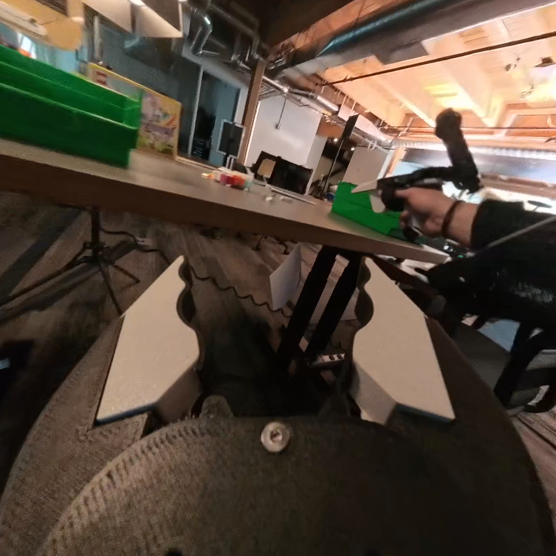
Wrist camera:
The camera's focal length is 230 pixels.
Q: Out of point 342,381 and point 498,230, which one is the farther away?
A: Point 342,381 sits farther back.
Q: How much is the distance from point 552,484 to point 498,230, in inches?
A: Looks like 63.2 inches.
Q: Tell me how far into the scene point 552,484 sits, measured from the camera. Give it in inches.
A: It's 41.9 inches away.
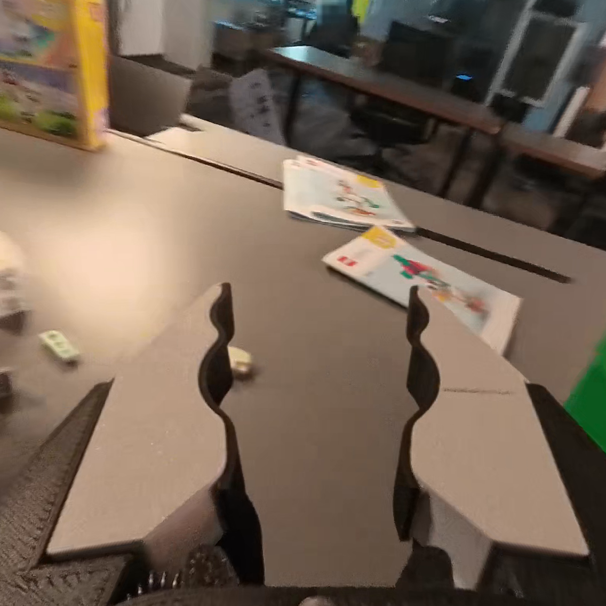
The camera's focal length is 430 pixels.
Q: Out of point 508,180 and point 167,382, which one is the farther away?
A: Point 508,180 sits farther back.
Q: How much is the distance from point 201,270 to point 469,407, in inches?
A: Looks like 11.6 inches.
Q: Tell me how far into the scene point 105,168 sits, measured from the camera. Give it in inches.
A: It's 18.4 inches away.
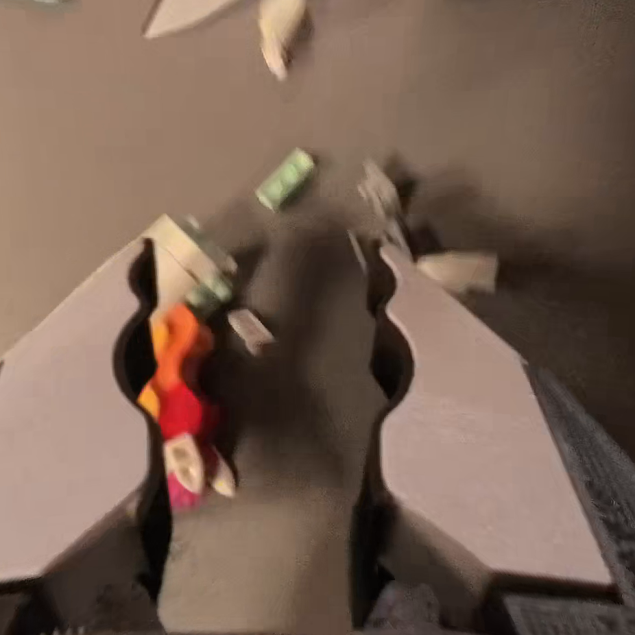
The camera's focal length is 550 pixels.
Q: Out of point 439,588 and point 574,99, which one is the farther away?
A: Point 574,99 sits farther back.
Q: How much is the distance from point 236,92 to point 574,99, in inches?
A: Looks like 5.3 inches.
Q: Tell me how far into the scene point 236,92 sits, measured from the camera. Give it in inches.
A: It's 9.5 inches away.
